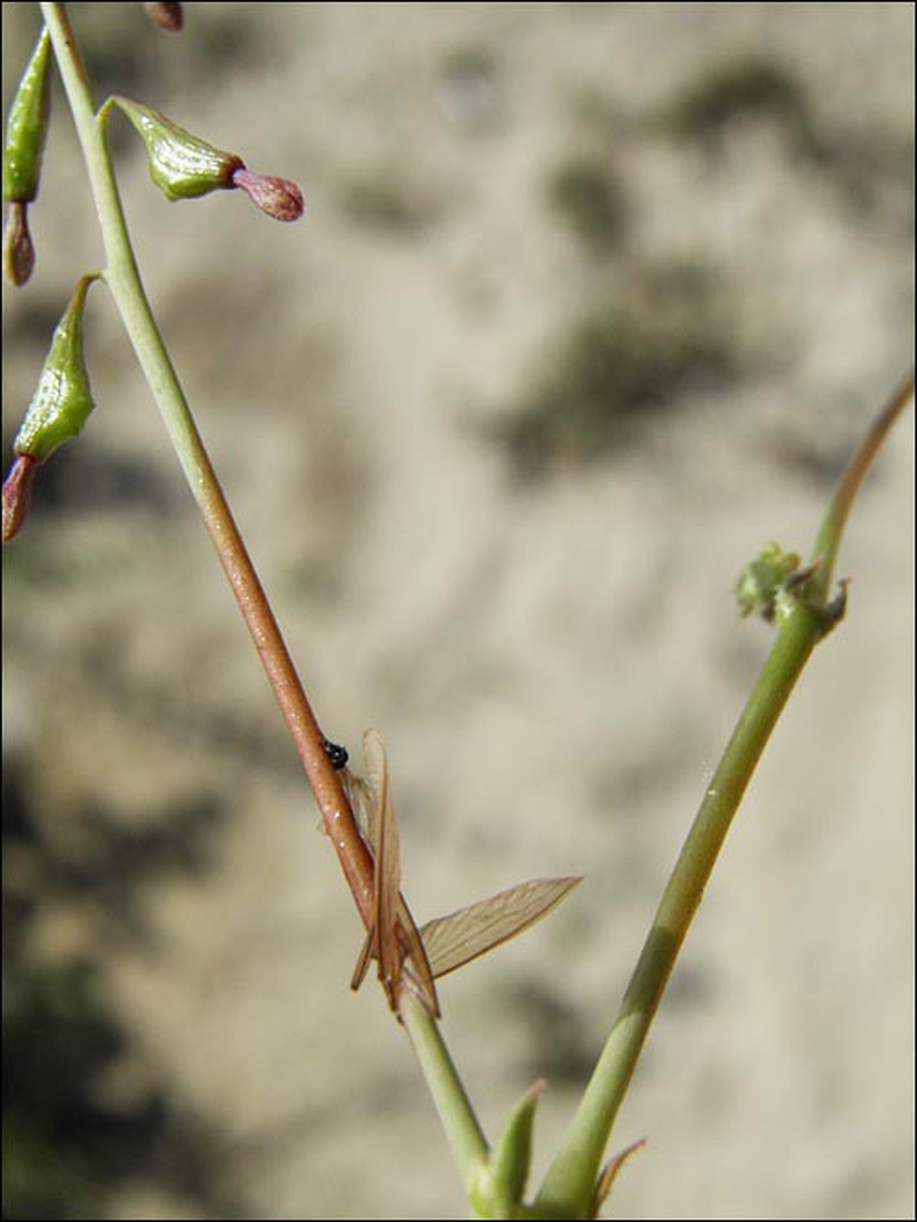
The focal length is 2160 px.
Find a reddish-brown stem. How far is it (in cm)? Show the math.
Location: (291, 696)
Endpoints: (200, 455), (371, 923)
Apparent size = √((371 − 200)² + (923 − 455)²) = 498 px
Actual size ≈ 1.8 cm
Depth = focal length × actual size ÷ apparent size = 2160 × 1.8 ÷ 498 = 7.8 cm
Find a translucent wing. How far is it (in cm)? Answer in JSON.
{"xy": [389, 899], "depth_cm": 7.4}
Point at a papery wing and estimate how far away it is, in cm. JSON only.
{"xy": [490, 923], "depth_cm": 7.6}
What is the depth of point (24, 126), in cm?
8.9
